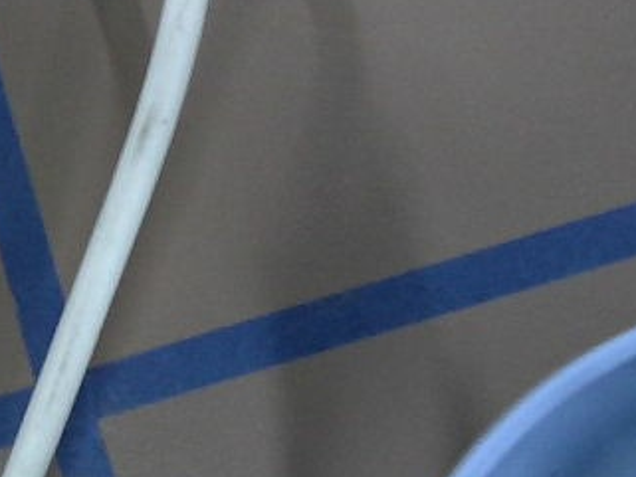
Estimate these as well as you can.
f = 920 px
The distance between the lens and point 264,14 is 183 millimetres.
The distance between the lens and point 195,185 is 184 millimetres.
The distance between the lens and point 125,375 is 184 millimetres.
The distance between the lens and point 236,242 is 184 millimetres.
The distance between the lens and point 80,412 is 185 millimetres.
The distance between the lens and point 104,248 is 162 millimetres.
